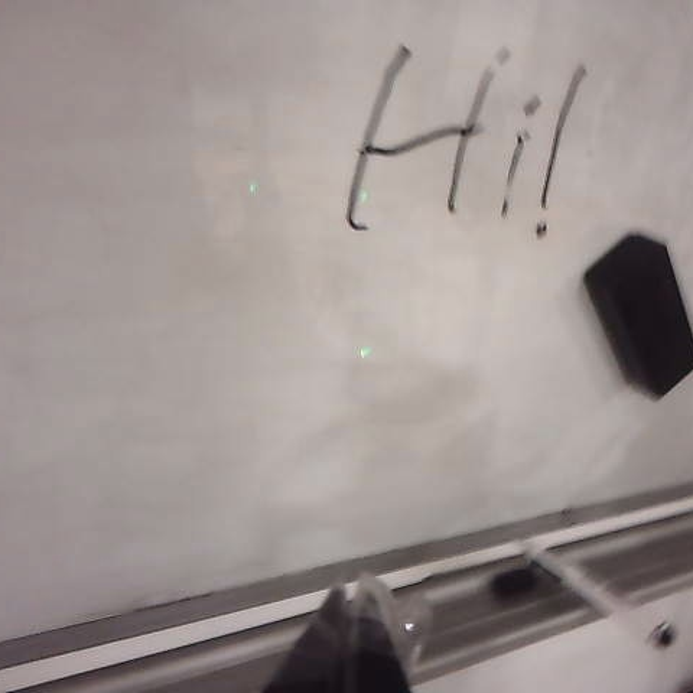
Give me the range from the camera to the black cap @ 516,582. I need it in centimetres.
Around 49.4 centimetres.
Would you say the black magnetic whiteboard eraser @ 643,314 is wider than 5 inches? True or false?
false
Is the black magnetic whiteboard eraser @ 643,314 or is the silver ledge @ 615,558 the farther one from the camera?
The silver ledge is further.
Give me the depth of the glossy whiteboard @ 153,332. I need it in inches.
12.6 inches, roughly.
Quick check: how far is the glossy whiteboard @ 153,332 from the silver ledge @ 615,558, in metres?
About 0.396 metres, straight-line.
